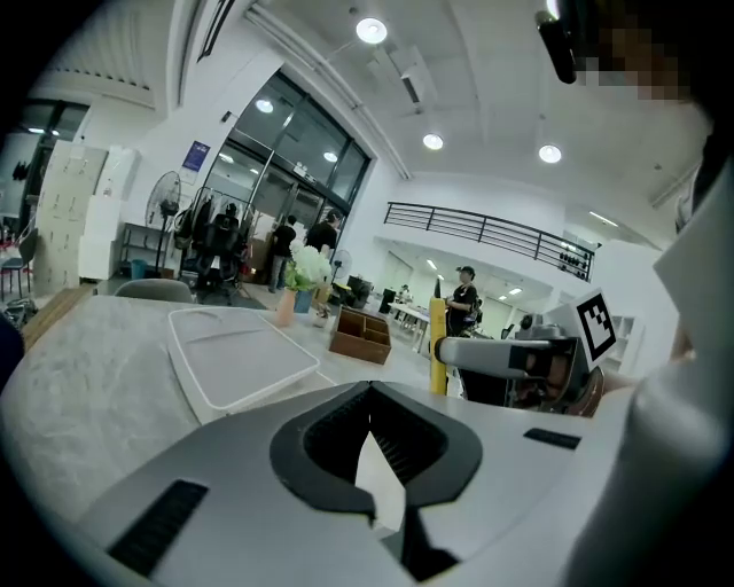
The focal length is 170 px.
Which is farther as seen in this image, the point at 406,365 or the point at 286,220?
the point at 286,220

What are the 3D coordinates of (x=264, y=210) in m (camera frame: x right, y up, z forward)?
(-2.073, 1.738, 3.015)

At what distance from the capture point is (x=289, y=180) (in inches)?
122.95

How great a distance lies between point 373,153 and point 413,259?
3.719m

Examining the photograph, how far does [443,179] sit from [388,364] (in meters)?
6.114

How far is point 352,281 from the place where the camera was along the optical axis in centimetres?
486.1

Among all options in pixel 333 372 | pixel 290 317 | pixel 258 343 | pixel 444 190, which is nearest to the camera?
pixel 258 343

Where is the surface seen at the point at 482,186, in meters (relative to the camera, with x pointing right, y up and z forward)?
(3.397, 3.212, 4.014)

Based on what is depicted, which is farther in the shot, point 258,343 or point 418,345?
point 418,345

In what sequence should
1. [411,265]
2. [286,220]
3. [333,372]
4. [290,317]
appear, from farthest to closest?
1. [411,265]
2. [286,220]
3. [290,317]
4. [333,372]

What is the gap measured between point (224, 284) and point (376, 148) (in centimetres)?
517.1

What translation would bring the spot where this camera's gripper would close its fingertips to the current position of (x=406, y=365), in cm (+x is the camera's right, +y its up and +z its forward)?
(14.8, -21.7, 52.3)

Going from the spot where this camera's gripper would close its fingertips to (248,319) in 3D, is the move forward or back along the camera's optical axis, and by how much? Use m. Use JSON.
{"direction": "forward", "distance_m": 0.241}

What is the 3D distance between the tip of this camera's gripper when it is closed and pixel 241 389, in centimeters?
19.3

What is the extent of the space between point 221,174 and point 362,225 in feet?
12.176

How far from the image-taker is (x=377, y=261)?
611.6cm

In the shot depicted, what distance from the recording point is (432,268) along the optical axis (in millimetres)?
5900

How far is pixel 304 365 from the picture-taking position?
0.288m

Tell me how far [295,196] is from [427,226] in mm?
3620

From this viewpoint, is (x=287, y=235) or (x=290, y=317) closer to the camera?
(x=290, y=317)

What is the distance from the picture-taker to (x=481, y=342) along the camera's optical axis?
0.128 metres

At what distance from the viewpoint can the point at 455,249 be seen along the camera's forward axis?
4240 millimetres

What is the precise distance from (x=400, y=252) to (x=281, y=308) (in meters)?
5.970

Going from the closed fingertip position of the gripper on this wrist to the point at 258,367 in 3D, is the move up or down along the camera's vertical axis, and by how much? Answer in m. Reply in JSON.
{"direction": "down", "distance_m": 0.058}

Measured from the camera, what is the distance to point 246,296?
257.1cm

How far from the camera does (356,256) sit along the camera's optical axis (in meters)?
5.154

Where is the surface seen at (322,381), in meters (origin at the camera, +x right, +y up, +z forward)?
(-0.080, -0.158, 0.295)
